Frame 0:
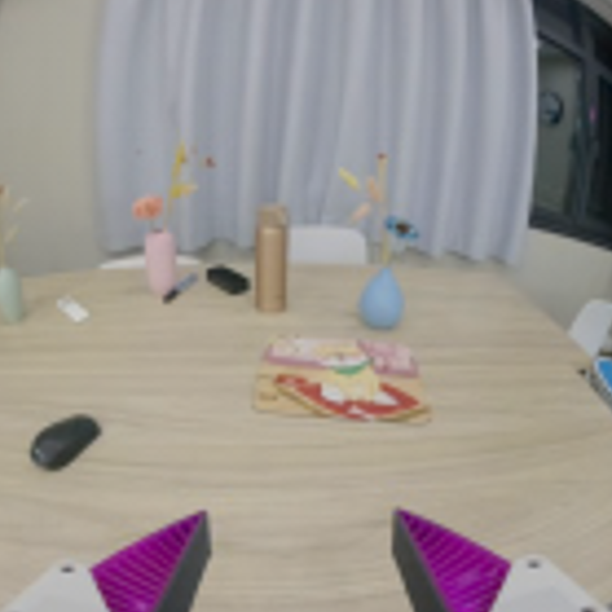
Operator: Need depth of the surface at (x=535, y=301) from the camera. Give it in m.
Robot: 1.749 m
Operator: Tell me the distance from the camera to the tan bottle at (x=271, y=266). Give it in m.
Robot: 0.743 m
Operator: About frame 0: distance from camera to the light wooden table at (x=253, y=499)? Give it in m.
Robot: 0.379 m
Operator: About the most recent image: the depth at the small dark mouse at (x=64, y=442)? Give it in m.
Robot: 0.386 m
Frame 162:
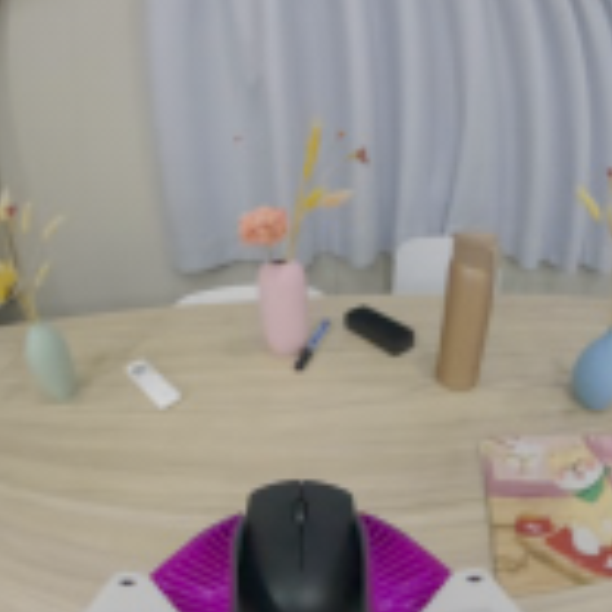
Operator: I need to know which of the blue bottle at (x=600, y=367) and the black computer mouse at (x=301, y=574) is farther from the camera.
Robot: The blue bottle
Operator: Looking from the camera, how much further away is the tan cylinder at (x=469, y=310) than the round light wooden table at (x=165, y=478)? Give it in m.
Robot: 0.061 m
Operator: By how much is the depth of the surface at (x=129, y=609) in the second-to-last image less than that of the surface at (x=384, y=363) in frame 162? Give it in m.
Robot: 0.495 m
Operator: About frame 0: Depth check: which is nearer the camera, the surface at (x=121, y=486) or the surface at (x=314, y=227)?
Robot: The surface at (x=121, y=486)
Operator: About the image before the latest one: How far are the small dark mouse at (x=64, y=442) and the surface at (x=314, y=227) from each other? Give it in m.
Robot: 1.186 m
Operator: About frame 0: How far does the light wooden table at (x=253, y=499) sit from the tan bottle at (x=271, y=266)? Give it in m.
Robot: 0.463 m
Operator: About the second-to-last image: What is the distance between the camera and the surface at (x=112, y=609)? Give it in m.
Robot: 0.068 m
